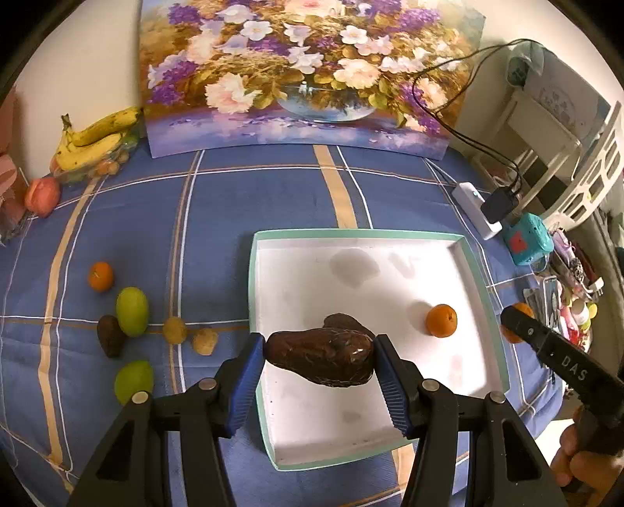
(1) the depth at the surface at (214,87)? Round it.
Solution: 26 cm
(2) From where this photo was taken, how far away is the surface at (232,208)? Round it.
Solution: 28 cm
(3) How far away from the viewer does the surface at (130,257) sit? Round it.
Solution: 23 cm
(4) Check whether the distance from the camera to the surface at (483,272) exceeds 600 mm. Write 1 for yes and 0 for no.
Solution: 0
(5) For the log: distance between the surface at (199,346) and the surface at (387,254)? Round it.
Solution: 24 cm
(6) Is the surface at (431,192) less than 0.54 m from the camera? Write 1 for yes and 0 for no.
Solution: 1
